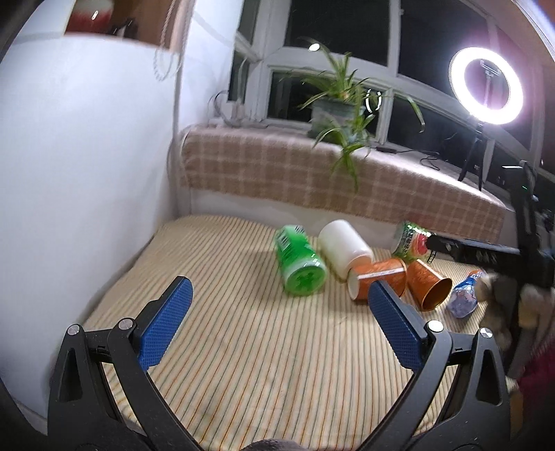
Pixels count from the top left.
- Exchanging the orange patterned cup at (426, 279) with the green plastic bottle at (303, 270), does the orange patterned cup at (426, 279) travel toward the image's left or right side?
- left
- Turning the image 90 degrees counterclockwise, in which half would the orange patterned cup at (426, 279) land, bottom or top?
- top
